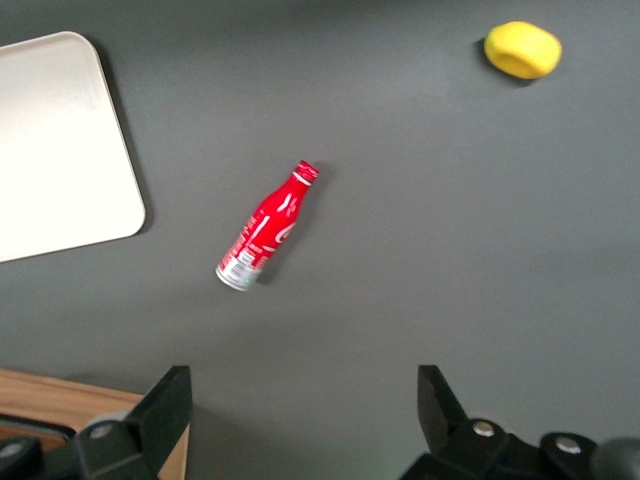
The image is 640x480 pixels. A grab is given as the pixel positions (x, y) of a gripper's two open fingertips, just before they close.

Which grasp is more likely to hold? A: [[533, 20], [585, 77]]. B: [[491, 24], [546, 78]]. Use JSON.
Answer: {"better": "B", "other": "slips"}

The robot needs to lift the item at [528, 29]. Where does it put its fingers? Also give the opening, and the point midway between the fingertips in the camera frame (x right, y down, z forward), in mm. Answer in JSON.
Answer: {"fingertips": [[511, 80], [529, 19]], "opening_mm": 66, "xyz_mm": [226, -220, 441]}

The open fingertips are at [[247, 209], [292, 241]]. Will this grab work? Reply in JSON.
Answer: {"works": true}

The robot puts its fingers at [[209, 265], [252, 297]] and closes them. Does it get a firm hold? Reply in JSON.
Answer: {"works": false, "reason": "slips"}

